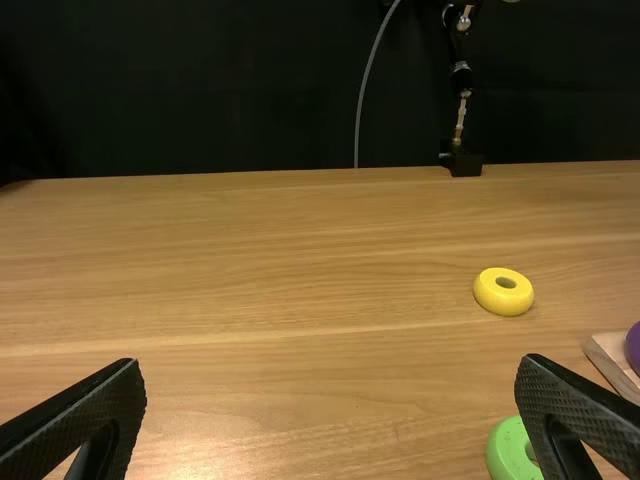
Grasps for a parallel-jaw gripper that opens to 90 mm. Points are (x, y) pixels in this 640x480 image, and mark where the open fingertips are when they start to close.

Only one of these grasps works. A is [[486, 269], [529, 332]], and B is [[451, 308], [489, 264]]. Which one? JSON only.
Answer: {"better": "A", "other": "slips"}

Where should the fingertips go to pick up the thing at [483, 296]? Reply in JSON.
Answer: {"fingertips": [[460, 285], [545, 311]]}

